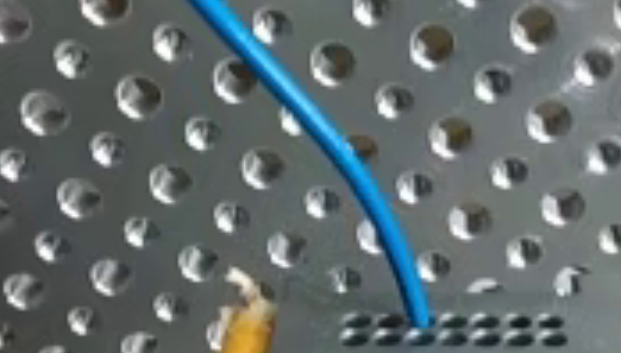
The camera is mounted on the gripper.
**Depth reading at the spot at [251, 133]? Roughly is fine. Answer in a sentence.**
I'd say 9 inches.

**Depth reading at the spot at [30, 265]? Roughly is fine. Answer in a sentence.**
I'd say 10 inches.

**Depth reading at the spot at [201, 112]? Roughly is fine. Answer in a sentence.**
I'd say 9 inches.

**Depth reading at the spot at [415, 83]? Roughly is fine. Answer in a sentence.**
I'd say 8 inches.

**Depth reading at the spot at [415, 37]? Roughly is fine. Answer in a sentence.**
I'd say 8 inches.

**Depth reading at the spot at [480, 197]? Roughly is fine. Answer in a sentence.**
I'd say 9 inches.

